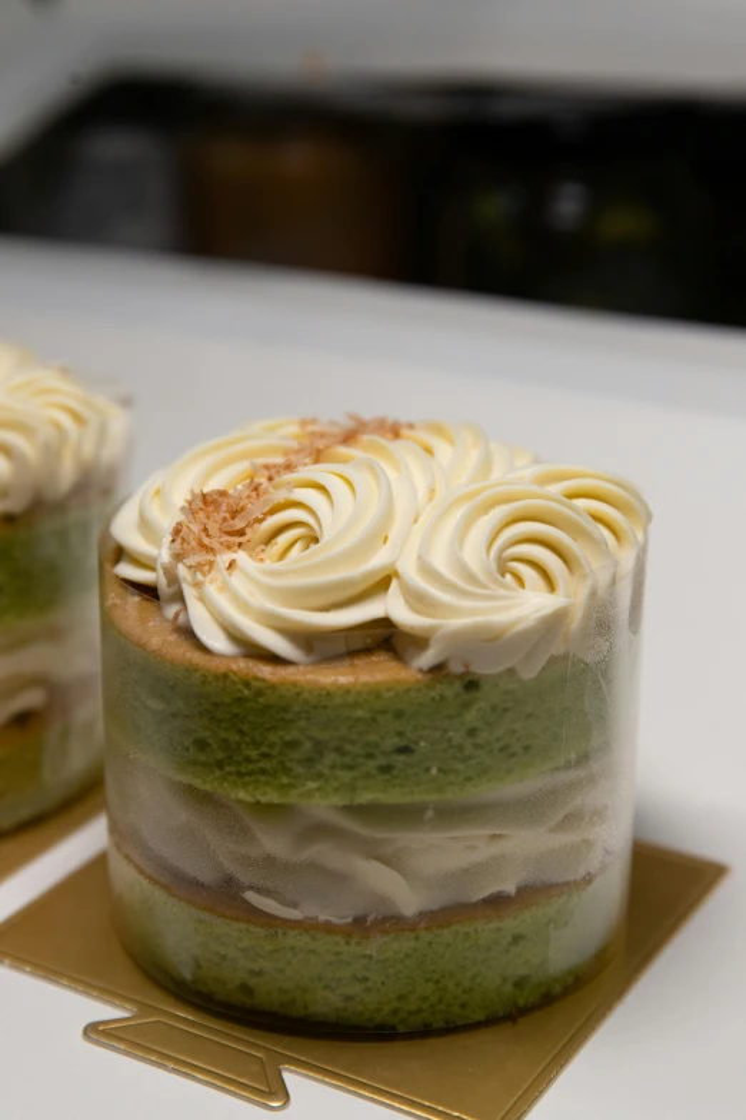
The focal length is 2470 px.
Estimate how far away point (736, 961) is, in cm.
40.1
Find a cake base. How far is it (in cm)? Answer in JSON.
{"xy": [372, 956], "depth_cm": 37.3}
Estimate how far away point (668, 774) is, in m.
0.459
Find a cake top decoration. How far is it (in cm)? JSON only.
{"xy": [386, 544], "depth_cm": 37.2}
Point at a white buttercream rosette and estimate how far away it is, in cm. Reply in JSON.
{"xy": [300, 567], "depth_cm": 36.3}
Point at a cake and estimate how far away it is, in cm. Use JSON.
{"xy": [370, 721], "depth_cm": 35.7}
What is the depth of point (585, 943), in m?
0.391
